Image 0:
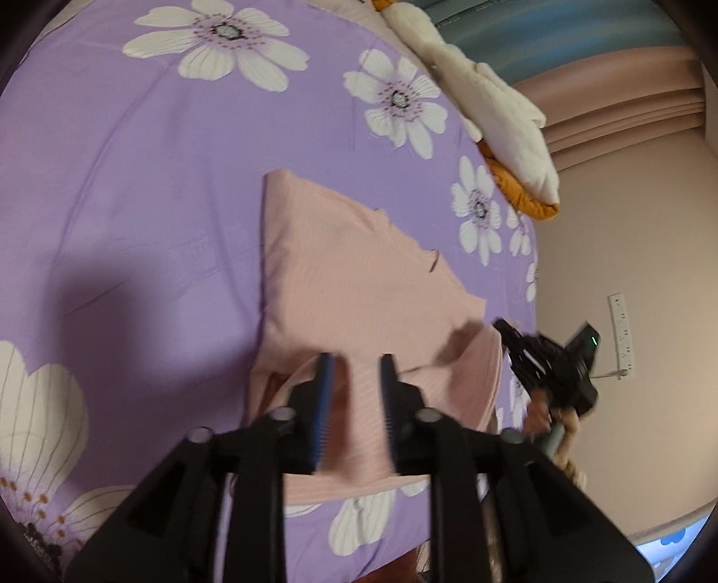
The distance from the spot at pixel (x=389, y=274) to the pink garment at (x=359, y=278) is 4.6 cm.
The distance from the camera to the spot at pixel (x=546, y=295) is 120.5 cm.
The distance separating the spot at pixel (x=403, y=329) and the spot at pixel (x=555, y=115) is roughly 155.9 cm.
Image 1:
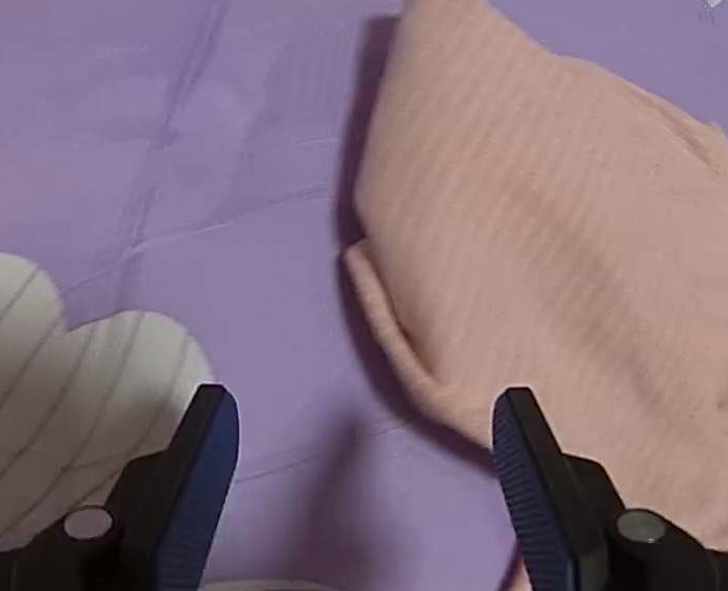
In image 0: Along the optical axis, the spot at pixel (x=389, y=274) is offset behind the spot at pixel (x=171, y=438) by 17.3 cm.
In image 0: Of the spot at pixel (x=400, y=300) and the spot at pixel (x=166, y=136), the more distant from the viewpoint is the spot at pixel (x=400, y=300).
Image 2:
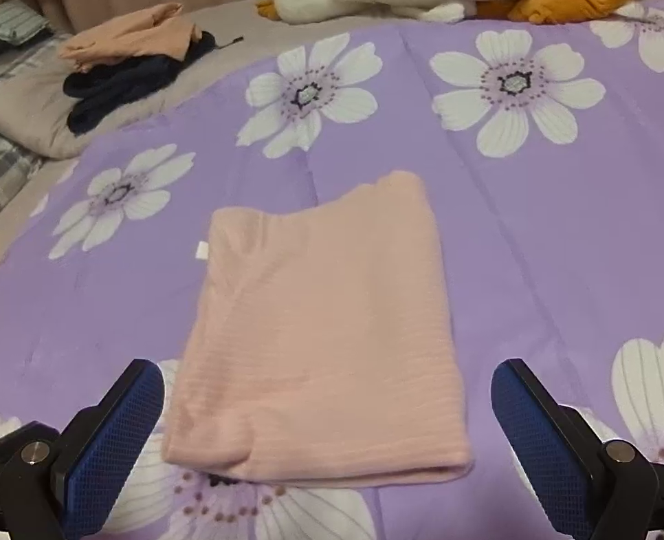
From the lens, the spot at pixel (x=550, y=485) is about 7.6 cm away.
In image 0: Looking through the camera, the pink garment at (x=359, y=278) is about 25.0 cm away.
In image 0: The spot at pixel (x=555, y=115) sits 95.7 cm from the camera.
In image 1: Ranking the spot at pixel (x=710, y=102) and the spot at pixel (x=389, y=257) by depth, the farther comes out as the spot at pixel (x=710, y=102).
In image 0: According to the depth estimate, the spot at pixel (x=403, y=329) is 27.9 cm from the camera.
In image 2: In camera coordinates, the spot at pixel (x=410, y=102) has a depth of 50.5 cm.
